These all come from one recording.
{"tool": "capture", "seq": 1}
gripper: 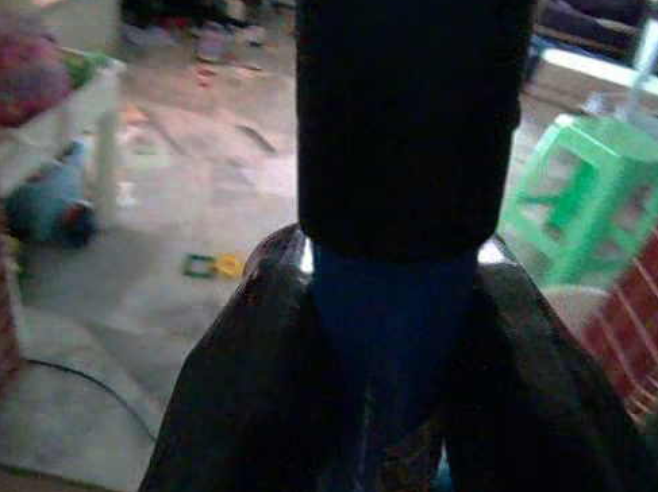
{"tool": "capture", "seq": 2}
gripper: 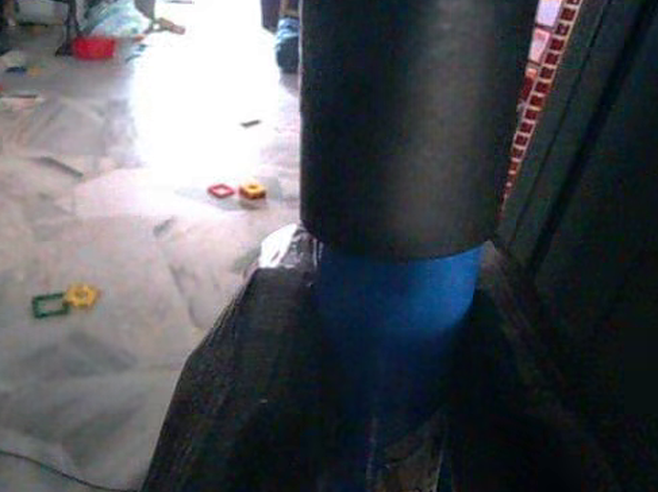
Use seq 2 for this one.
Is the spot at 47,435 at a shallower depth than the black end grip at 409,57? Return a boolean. false
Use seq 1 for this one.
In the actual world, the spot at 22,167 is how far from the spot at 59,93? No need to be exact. 15cm
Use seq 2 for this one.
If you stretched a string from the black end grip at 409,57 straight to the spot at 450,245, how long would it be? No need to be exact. 2cm
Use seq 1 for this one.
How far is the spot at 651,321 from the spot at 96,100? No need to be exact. 102cm
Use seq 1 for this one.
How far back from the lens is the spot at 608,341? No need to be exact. 80cm
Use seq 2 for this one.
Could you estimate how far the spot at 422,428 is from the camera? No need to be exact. 8cm
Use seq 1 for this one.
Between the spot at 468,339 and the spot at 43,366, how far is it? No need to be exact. 109cm
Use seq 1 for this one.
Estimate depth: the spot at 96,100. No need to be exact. 108cm
